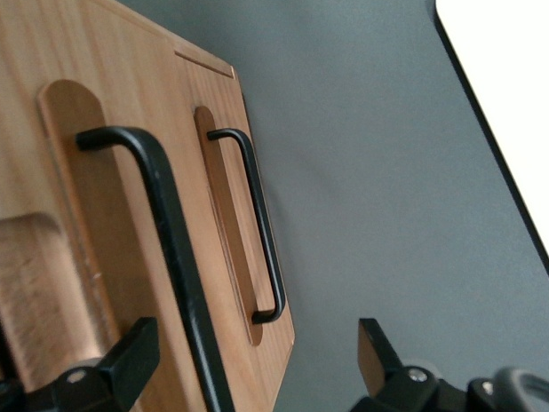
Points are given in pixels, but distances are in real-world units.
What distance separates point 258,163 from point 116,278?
0.908ft

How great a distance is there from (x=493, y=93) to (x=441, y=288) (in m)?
0.213

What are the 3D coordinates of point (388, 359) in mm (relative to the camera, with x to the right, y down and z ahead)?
(35, 48, 105)

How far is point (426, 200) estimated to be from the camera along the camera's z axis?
372mm

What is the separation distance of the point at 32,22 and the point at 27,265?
0.312ft

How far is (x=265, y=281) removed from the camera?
1.136 ft

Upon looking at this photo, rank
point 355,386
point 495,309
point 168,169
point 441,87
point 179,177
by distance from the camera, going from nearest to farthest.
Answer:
point 168,169 < point 179,177 < point 441,87 < point 495,309 < point 355,386

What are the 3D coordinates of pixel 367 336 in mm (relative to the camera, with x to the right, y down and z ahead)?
(33, 46, 121)

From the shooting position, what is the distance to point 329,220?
1.318 ft

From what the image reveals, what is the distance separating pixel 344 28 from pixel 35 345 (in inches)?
14.62

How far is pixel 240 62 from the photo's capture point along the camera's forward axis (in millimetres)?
390

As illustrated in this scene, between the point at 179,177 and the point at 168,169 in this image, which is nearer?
the point at 168,169

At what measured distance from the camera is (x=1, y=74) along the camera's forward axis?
0.388 feet

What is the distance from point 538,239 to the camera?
0.353 metres

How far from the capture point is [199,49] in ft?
0.983

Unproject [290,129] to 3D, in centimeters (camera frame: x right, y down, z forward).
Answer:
(1.9, -8.8, 39.2)

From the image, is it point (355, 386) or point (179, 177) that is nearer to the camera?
point (179, 177)

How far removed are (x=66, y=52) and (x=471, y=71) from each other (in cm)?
35.1

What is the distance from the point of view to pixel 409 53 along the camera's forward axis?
13.72 inches

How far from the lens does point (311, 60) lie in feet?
1.221

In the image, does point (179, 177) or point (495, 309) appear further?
point (495, 309)

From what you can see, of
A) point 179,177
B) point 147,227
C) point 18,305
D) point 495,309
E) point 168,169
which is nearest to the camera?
point 18,305

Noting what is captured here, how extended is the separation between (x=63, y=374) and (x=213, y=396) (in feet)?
0.246
